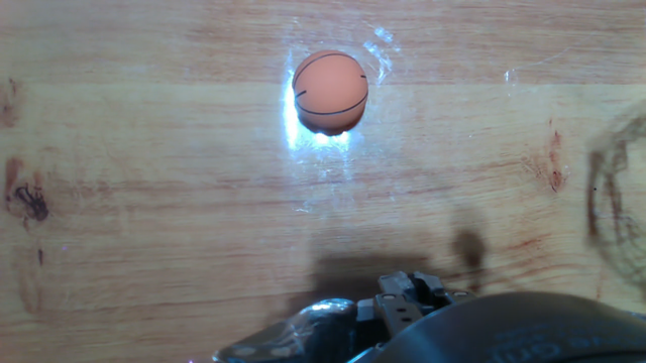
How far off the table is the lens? 15.4 inches
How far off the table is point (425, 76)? 0.0 inches
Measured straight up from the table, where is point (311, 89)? 2.1 inches
